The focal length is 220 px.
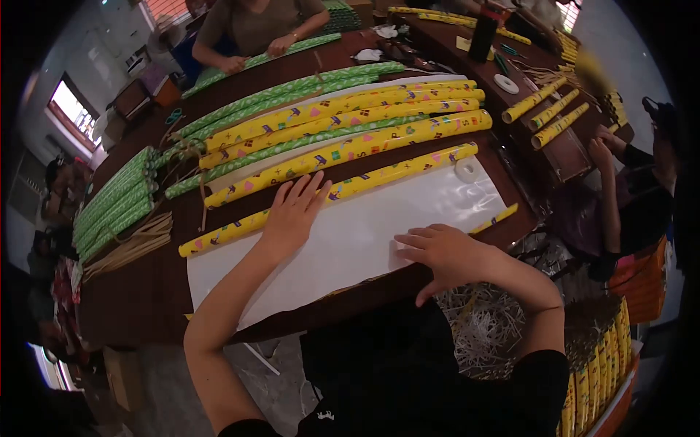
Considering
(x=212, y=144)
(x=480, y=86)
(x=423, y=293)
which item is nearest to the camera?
(x=423, y=293)

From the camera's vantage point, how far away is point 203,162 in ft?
1.43

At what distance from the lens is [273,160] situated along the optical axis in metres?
0.42

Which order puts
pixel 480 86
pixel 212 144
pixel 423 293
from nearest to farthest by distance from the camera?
pixel 423 293
pixel 212 144
pixel 480 86

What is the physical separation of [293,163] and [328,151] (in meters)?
0.07

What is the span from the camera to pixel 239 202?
1.696 ft

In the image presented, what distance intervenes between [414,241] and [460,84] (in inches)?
18.52

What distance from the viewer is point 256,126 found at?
1.343ft

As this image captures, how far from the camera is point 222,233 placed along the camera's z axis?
0.39 metres

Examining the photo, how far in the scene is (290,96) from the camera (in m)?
0.51

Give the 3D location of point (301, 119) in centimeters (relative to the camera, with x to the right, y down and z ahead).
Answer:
(-9.9, -20.8, 42.6)

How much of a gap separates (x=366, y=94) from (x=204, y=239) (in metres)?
0.46

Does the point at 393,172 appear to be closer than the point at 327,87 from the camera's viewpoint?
Yes

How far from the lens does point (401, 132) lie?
43.0 centimetres

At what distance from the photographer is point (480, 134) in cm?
47.2

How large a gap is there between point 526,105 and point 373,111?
1.327 feet

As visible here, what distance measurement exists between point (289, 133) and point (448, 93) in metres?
0.39

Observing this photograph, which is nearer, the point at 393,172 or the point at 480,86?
the point at 393,172

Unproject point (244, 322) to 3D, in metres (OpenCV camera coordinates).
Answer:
(-0.184, 0.181, 0.332)

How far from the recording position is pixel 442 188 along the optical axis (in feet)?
1.37

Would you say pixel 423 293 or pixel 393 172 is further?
pixel 393 172

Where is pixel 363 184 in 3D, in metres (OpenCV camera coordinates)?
(0.026, -0.064, 0.414)

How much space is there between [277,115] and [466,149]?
40.9cm
